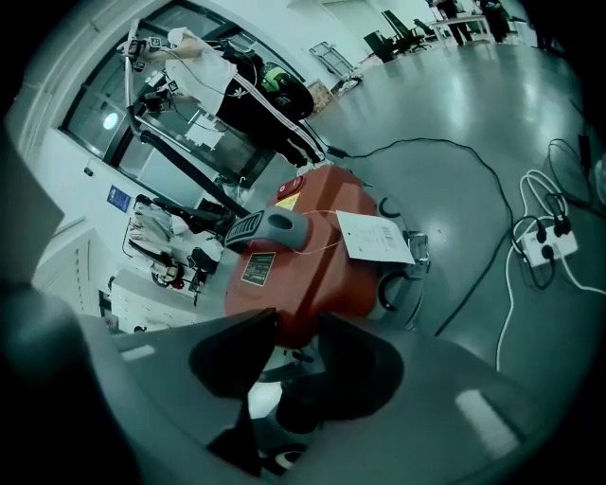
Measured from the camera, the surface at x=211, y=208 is 2.7m away.
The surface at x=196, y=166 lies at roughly 2.1m from the camera.
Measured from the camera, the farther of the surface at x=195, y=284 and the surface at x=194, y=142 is the surface at x=195, y=284.
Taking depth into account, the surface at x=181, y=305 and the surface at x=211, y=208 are 2.0m apart.
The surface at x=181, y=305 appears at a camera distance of 2.0m.
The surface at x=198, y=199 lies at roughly 2.3m from the camera.
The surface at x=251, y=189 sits 2.3m from the camera.
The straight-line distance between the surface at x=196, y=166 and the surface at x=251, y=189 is 1.1m.
